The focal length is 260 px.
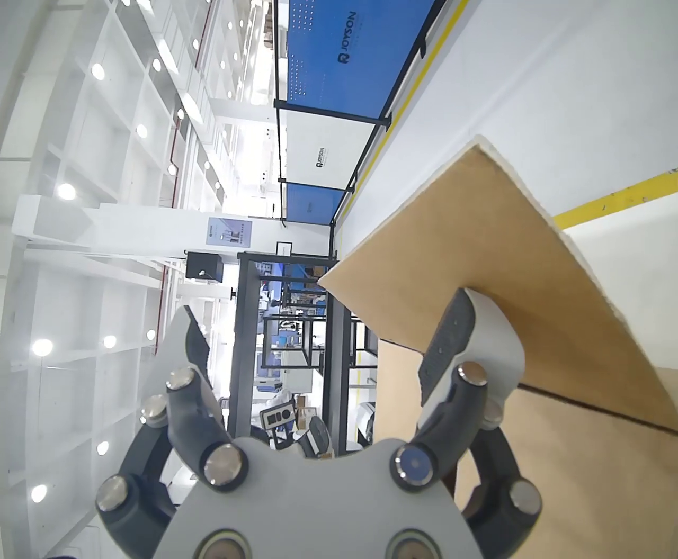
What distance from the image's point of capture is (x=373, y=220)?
2.42 m

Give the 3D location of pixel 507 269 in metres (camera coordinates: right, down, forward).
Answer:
(0.058, -0.003, 0.082)

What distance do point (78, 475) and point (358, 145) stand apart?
555.1cm

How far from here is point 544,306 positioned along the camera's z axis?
8.4 centimetres

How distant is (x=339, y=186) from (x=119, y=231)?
2.90 meters

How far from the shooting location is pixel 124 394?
413.2cm

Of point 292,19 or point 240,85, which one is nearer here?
point 292,19

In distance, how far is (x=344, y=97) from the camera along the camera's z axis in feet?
6.62

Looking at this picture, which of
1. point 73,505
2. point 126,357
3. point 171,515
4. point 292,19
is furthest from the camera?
point 126,357

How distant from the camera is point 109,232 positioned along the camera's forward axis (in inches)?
126.80

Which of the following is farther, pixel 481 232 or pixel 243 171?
pixel 243 171

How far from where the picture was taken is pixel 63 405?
3164 mm

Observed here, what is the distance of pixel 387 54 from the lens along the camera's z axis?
5.529ft

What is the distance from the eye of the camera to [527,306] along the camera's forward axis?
8.7cm

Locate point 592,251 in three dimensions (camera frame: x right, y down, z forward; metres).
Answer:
(0.243, -0.027, 0.221)

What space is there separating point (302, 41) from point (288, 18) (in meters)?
0.16

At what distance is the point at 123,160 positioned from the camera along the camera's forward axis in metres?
3.62

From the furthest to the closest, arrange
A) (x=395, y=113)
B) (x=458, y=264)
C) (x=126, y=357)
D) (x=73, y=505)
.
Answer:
1. (x=126, y=357)
2. (x=73, y=505)
3. (x=395, y=113)
4. (x=458, y=264)

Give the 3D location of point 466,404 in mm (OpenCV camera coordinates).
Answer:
(36, 33, 66)

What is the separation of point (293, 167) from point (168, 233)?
190.8 cm

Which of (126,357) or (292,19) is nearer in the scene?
(292,19)

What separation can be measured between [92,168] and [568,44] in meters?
4.90

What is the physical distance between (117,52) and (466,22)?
4.78 m
